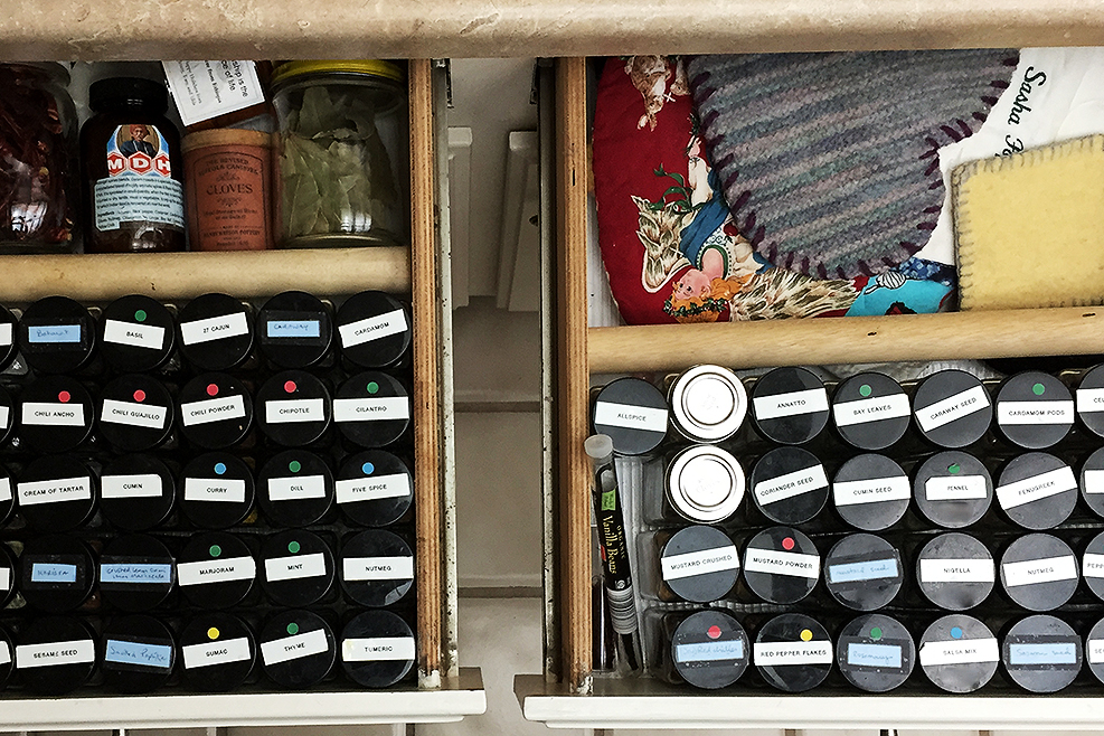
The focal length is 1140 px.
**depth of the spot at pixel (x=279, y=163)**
I'd say 71 cm.

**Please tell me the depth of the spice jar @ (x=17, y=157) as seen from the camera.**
I'd say 70 cm.

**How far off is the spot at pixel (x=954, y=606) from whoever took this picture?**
Looks like 65 cm.

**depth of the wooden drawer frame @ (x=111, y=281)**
The camera is 68 cm from the wooden drawer frame @ (x=111, y=281).

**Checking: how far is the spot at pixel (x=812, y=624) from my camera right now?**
Roughly 66 cm from the viewpoint.

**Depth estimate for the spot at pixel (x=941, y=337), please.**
67 cm from the camera.

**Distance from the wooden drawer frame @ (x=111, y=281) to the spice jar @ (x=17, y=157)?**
About 10 cm.

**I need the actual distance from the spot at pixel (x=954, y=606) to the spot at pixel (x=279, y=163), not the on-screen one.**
It comes to 48 cm.

